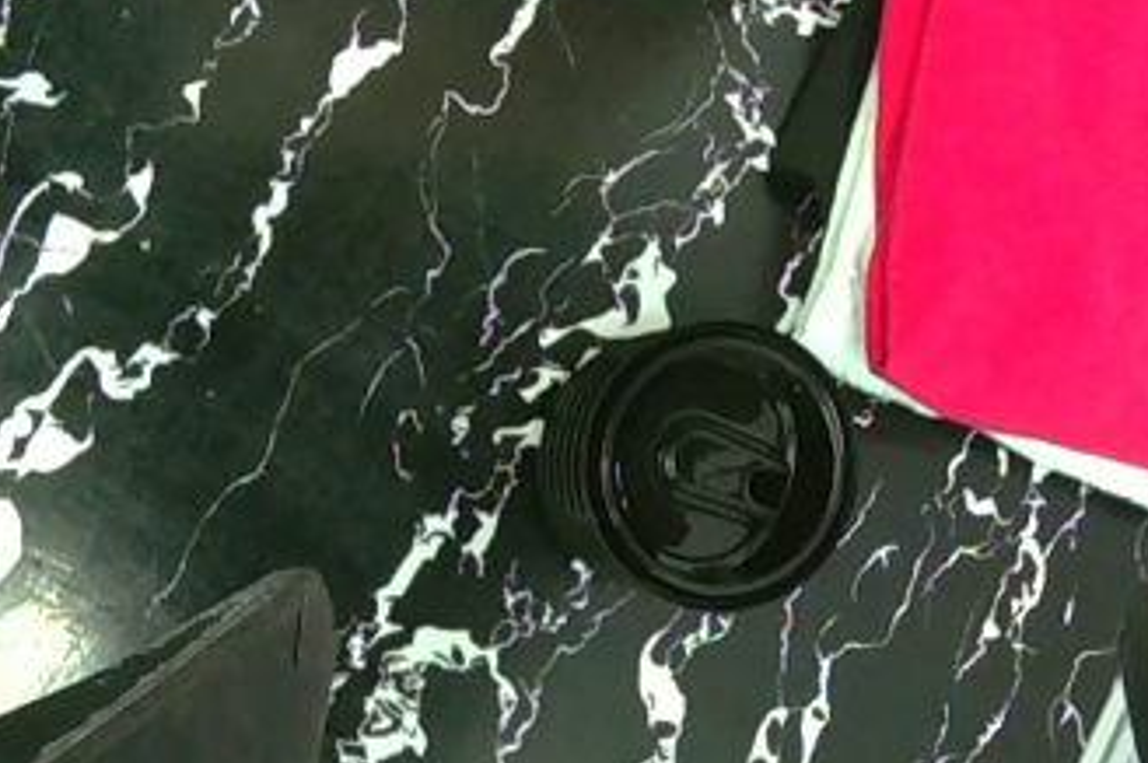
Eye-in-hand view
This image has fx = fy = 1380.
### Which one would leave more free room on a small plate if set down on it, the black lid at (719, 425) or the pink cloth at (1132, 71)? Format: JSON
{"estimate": "the black lid"}

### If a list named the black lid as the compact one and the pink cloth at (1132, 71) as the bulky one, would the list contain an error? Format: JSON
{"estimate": "no"}

